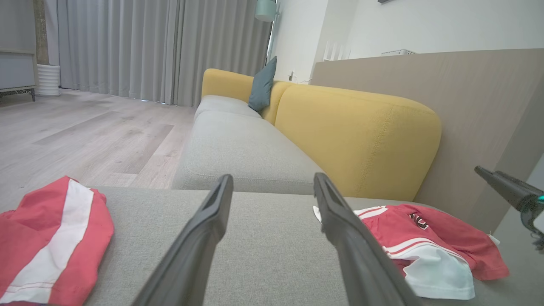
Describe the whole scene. A grey and yellow sofa stretches through a room with a light wood-look floor and grey curtains. Red and white fabric items lie on the grey surface in the foreground, one at the left and one at the right. Two dark gripper fingers reach in from the bottom, and part of another dark tool shows at the right edge.
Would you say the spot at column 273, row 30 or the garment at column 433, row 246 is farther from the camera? the spot at column 273, row 30
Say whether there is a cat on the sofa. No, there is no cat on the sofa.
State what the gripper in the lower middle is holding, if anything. Nothing; its fingers are open.
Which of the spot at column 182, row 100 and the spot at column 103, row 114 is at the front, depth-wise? the spot at column 103, row 114
